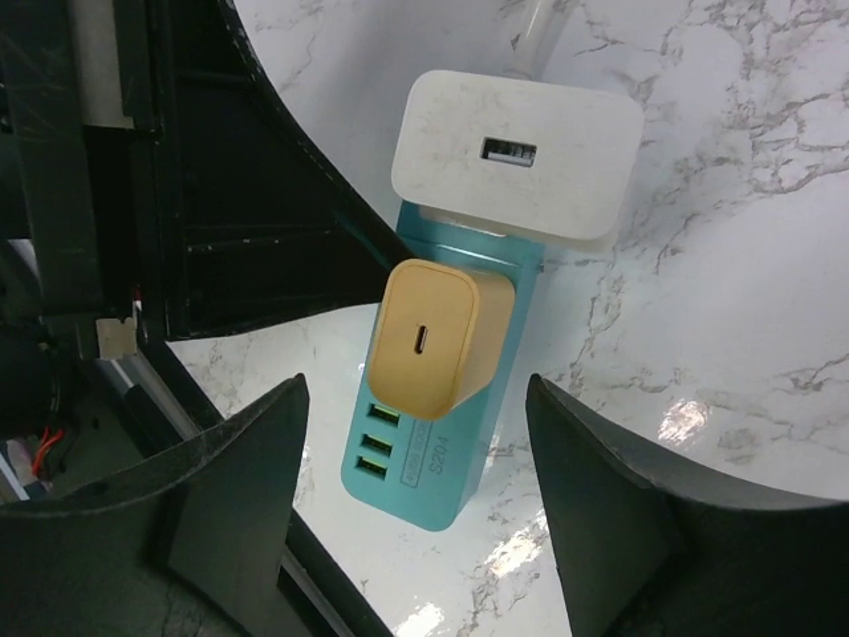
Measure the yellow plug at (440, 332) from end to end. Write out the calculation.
True span ≈ 4.1 cm
Endpoints: (419, 416), (456, 270)
Span in the image = √((456 − 419)² + (416 − 270)²) = 151 px
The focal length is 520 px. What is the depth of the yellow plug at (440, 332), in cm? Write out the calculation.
Depth = focal length × true span / span in the image = 520 × 4.1 / 151 = 14.1 cm
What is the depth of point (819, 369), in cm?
17.1
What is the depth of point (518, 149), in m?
0.121
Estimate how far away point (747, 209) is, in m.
0.174
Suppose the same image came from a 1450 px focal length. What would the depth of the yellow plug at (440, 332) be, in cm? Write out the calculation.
Depth = focal length × true span / span in the image = 1450 × 4.1 / 151 = 39.4 cm
